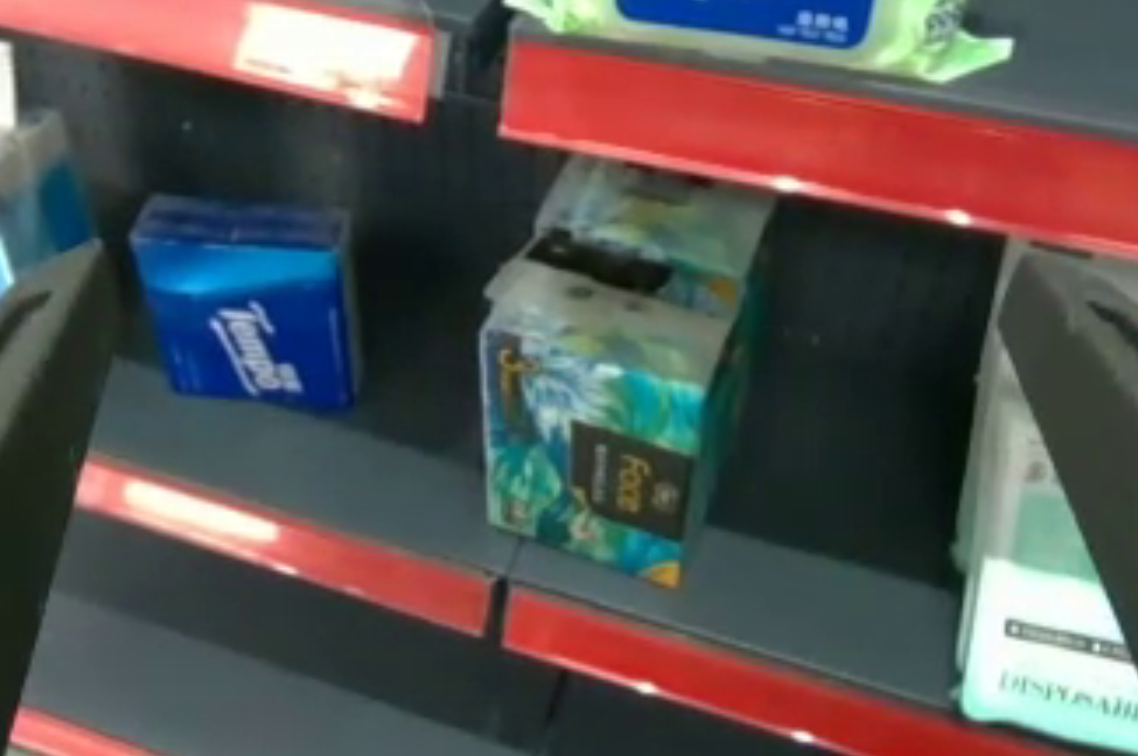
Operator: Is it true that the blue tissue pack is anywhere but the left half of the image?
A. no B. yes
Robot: A
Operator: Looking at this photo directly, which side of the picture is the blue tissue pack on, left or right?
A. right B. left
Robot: B
